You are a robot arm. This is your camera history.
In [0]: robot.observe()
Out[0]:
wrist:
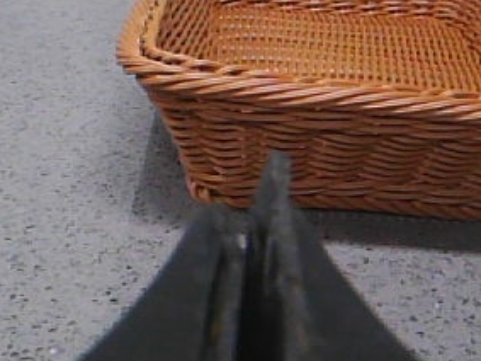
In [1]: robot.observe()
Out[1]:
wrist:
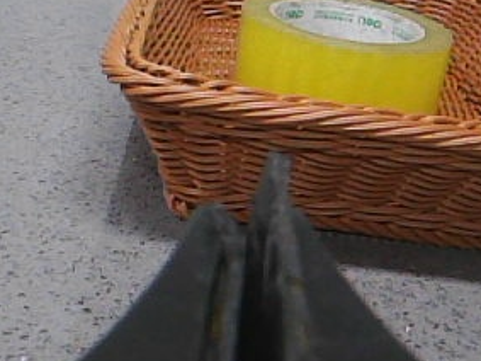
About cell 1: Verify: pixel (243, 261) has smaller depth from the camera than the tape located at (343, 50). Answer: Yes
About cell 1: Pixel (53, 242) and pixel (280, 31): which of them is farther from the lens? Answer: Pixel (280, 31) lies farther out.
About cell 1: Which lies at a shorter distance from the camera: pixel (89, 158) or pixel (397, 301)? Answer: Pixel (397, 301) is closer to the camera.
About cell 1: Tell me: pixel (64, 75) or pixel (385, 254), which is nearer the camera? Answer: I'd say pixel (385, 254).
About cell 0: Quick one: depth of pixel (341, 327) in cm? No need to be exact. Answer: It's about 8 centimetres away.
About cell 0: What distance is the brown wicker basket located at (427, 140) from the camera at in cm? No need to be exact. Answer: Somewhere near 31 centimetres.
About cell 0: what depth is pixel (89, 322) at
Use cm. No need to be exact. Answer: I'd say 27 centimetres.
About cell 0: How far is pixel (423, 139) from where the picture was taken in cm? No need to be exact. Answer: I'd estimate 31 centimetres.
